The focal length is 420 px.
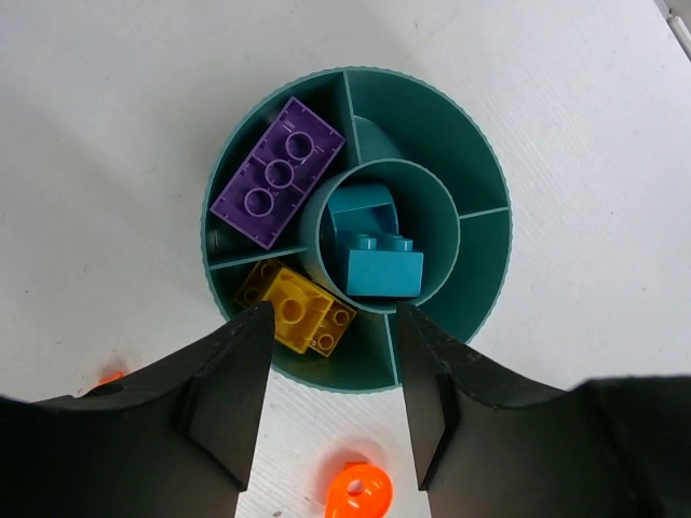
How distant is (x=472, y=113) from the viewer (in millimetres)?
304

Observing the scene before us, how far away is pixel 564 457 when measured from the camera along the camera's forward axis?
0.040 m

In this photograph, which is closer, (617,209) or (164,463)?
(164,463)

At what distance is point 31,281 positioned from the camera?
24.1 centimetres

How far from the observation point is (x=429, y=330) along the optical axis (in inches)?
4.36

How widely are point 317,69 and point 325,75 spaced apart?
10.3 cm

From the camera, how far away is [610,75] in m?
0.334

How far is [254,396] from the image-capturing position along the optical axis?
0.122 meters

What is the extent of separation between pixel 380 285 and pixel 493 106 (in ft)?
0.673

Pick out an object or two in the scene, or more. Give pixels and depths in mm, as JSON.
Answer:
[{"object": "purple plastic brick", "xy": [278, 174], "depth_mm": 195}, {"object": "round teal plastic dish", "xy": [481, 174], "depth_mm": 215}]

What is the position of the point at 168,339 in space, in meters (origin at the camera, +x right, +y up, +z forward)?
(-0.113, -0.047, 0.264)

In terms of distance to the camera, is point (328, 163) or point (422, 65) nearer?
point (328, 163)

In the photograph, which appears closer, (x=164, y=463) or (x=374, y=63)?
(x=164, y=463)

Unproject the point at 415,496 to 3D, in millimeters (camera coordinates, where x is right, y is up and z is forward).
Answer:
(51, -178, 321)

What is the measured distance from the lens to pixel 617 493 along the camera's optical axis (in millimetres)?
33

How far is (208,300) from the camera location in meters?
0.268

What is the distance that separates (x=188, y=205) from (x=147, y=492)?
218 millimetres

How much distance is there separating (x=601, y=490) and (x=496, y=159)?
0.190 metres
